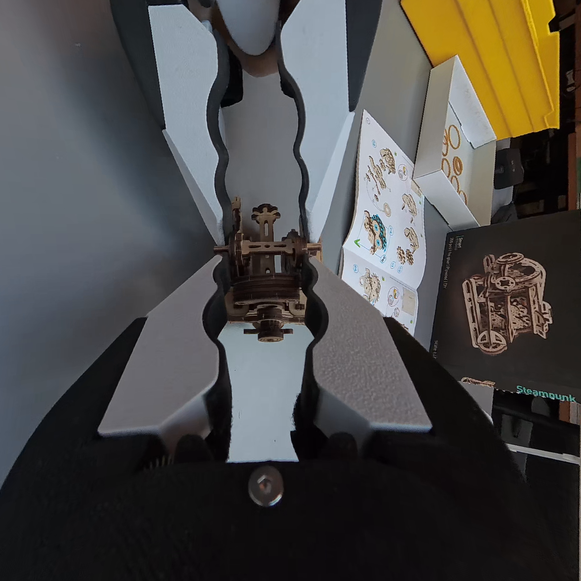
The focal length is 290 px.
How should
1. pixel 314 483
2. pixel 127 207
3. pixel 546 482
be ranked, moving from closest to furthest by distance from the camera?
pixel 314 483 → pixel 127 207 → pixel 546 482

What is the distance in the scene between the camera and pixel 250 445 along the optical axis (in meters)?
0.198

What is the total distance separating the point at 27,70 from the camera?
0.122 meters

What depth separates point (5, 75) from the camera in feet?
0.383

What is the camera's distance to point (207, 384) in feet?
0.234

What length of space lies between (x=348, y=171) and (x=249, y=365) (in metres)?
0.199

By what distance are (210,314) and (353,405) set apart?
52 millimetres

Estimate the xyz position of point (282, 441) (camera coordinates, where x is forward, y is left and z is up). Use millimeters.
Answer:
(216, 8, -109)

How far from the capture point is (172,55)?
10.8cm

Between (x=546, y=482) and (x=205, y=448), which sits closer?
(x=205, y=448)

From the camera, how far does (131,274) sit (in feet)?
0.492

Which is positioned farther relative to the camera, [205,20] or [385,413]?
[205,20]

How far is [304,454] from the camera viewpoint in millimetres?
224

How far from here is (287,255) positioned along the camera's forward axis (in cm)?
14.8

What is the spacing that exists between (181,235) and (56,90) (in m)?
0.087

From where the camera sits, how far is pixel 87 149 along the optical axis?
137 millimetres

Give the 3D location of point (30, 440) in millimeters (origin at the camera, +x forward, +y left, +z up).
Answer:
(58, 54, -31)

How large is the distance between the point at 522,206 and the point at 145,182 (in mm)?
3279

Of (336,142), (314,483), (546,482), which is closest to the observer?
(314,483)

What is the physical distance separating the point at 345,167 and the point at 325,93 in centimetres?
16.9

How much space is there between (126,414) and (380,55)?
16.24 inches

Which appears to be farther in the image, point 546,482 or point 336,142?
point 546,482

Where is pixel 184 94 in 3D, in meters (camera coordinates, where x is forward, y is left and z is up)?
(0.114, 0.044, 0.079)
